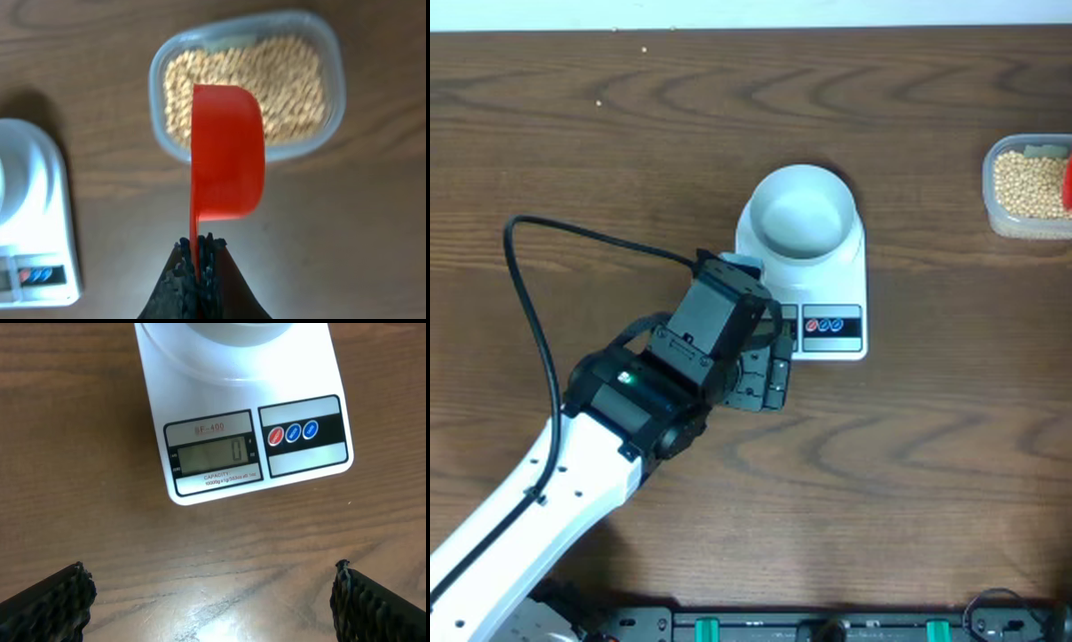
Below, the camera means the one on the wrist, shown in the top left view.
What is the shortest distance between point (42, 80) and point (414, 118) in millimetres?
413

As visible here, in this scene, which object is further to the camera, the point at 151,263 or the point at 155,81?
the point at 151,263

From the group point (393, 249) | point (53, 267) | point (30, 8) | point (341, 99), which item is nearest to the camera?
point (341, 99)

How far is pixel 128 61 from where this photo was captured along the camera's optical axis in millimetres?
353

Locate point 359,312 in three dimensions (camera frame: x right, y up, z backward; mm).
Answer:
(142, -149, -314)

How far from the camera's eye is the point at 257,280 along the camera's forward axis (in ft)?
1.074

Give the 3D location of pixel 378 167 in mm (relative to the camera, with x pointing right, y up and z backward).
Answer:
(161, -8, -314)

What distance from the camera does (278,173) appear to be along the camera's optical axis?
0.327m

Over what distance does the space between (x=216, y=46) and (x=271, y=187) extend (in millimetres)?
150

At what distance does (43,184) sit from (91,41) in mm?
177

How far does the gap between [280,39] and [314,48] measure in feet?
0.101

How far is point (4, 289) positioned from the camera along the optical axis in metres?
0.350

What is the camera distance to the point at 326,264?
1.046 feet

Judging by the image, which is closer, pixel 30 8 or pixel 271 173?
pixel 271 173

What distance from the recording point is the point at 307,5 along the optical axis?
1.074 ft

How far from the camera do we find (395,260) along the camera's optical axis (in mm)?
311

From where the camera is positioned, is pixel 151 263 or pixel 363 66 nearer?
pixel 363 66

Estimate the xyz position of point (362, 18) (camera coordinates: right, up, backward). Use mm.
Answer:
(150, 142, -320)

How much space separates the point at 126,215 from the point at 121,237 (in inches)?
1.02

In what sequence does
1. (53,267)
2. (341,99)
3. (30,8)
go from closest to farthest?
(341,99)
(53,267)
(30,8)

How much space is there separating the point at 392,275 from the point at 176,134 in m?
0.247

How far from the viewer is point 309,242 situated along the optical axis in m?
0.322

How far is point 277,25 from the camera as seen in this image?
26.6cm
